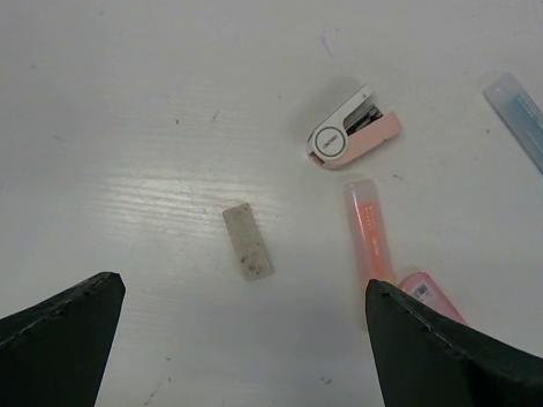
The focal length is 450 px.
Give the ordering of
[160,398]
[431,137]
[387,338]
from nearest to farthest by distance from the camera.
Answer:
[387,338] < [160,398] < [431,137]

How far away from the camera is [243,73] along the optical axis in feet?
1.13

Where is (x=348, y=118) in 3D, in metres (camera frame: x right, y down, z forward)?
(0.054, -0.060, 0.326)

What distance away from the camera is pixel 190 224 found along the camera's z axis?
334 millimetres

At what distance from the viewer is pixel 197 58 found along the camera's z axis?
344 mm

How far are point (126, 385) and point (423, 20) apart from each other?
0.35 meters

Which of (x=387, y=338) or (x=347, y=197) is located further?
(x=347, y=197)

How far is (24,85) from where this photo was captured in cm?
33.7

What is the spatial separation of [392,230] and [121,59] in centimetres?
23.9

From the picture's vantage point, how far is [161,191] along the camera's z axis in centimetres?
33.5

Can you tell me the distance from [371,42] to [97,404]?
339mm

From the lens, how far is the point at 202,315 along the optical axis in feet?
1.08

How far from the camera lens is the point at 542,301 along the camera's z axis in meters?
0.34

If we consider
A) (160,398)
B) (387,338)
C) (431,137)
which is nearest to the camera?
(387,338)

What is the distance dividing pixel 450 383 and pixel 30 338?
0.08 m

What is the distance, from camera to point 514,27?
1.167 ft

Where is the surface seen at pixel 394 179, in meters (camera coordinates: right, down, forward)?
(0.092, -0.018, 0.343)

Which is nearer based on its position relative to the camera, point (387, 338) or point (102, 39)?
point (387, 338)

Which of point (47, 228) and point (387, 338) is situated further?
point (47, 228)

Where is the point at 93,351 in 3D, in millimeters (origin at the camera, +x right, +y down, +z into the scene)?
(-50, 42, 124)

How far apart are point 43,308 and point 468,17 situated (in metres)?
0.36

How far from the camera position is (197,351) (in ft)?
1.07

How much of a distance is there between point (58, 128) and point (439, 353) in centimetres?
32.5
